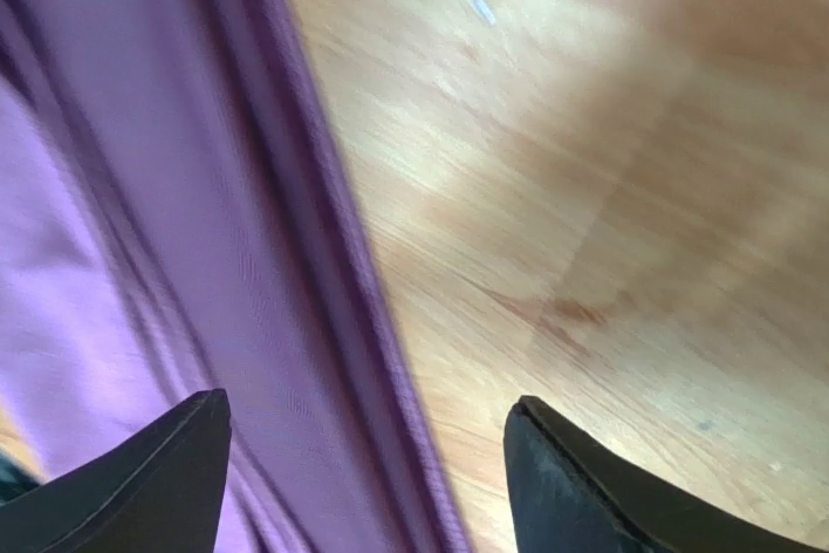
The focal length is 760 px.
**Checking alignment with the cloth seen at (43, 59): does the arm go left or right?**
It's left for the cloth seen at (43, 59).

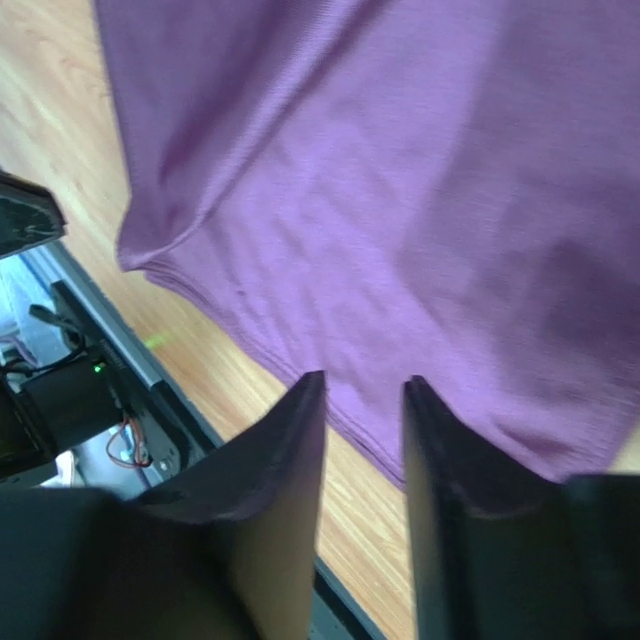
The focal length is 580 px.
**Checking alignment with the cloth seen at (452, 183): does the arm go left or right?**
It's right for the cloth seen at (452, 183).

